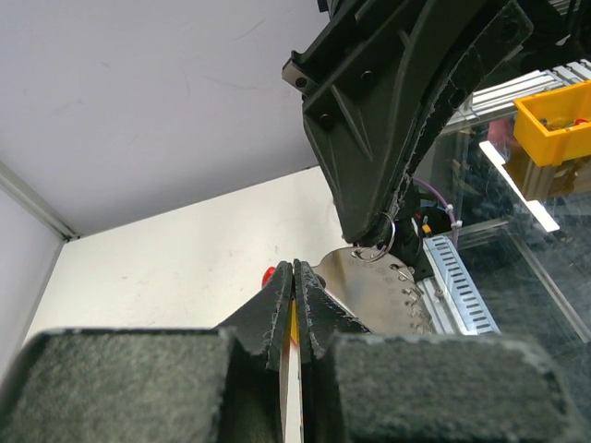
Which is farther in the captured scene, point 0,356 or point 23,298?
point 23,298

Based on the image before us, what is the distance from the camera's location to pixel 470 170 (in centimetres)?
68.3

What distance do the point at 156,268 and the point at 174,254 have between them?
0.04 metres

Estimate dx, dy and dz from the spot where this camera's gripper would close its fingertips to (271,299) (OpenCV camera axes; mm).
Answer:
(-7, 3, -49)

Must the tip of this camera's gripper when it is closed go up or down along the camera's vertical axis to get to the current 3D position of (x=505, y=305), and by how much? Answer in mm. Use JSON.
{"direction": "down", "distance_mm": 94}

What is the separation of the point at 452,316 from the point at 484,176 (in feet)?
0.96

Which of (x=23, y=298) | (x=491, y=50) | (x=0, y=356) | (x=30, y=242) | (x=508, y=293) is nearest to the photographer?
(x=491, y=50)

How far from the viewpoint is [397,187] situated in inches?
6.11

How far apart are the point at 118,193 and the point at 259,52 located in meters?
0.48

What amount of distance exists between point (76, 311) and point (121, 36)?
528mm

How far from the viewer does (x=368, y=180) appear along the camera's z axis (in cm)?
15.4

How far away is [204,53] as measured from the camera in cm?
64.5

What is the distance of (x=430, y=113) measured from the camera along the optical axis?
0.16m

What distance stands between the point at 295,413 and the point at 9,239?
2.998ft

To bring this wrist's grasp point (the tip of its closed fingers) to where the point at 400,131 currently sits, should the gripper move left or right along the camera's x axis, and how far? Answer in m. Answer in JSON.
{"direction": "right", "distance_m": 0.044}

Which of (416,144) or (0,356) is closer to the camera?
(416,144)

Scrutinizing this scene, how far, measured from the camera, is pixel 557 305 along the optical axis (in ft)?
1.59

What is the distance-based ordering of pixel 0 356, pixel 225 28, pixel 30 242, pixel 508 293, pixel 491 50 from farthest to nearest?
pixel 30 242, pixel 0 356, pixel 225 28, pixel 508 293, pixel 491 50

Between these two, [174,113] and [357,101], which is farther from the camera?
[174,113]

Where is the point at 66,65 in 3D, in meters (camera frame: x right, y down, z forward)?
(-0.407, -0.284, 0.634)

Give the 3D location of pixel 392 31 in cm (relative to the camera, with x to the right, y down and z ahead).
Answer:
(4.2, -8.4, 15.7)

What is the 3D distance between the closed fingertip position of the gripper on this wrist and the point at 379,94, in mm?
88

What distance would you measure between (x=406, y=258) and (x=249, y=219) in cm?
33.3

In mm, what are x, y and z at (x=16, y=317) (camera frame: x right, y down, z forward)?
(-577, 191, 737)

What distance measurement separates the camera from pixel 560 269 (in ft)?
1.69

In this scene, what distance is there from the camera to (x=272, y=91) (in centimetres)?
71.3

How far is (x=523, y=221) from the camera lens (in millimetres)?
580
